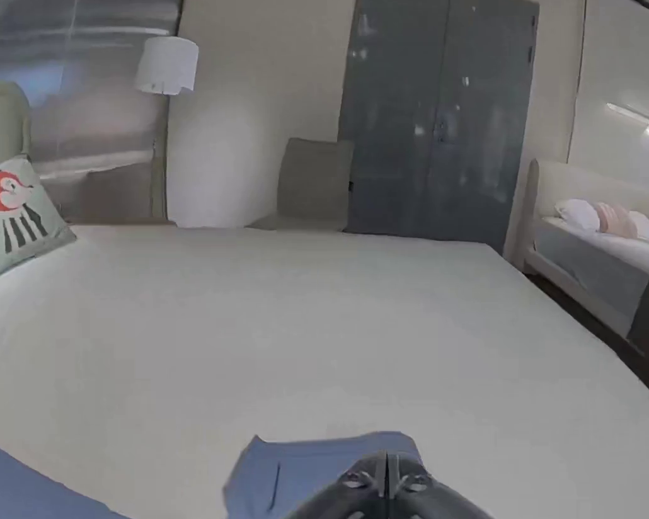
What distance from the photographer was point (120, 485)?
256 millimetres

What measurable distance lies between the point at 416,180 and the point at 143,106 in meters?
2.112

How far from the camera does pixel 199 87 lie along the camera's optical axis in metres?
2.525

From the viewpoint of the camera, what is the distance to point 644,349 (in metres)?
1.088

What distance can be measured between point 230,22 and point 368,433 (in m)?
2.995

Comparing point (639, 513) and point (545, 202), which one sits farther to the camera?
point (545, 202)

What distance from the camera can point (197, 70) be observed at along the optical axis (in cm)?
249.6

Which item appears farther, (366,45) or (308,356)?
(366,45)

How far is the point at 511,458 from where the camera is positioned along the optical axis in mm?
289

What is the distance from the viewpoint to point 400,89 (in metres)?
2.456

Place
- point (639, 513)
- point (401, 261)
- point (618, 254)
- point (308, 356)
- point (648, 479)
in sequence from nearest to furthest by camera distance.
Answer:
point (639, 513) → point (648, 479) → point (308, 356) → point (401, 261) → point (618, 254)

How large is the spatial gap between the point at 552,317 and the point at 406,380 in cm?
40.9

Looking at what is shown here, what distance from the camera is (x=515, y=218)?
104.08 inches

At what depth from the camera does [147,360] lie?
455mm

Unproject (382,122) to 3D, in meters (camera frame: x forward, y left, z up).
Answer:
(2.538, -0.398, 1.027)

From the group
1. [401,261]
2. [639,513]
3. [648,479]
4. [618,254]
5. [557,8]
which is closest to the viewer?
[639,513]

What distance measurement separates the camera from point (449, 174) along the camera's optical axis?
260.4 centimetres

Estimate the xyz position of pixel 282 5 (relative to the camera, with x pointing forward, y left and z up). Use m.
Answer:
(2.336, 0.411, 1.937)

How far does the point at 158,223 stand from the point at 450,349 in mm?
1799

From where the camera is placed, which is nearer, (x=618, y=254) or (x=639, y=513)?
(x=639, y=513)

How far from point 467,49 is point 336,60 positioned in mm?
987

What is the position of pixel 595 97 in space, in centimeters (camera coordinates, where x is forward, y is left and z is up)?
(222.6, -215.8, 146.3)

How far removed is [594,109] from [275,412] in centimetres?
328.5
